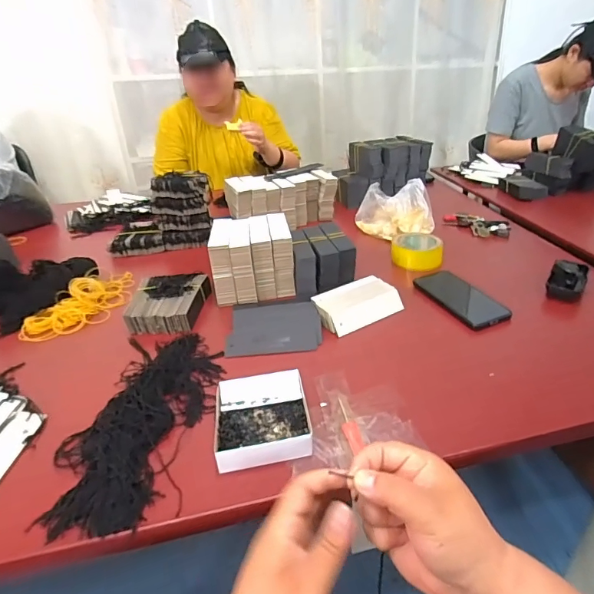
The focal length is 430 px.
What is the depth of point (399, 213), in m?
0.913
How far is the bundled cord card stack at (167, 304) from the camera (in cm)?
70.0
